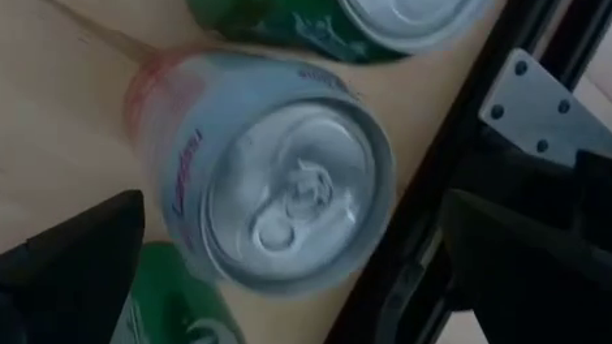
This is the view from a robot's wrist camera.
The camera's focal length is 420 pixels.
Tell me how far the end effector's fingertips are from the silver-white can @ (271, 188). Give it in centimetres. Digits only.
1.2

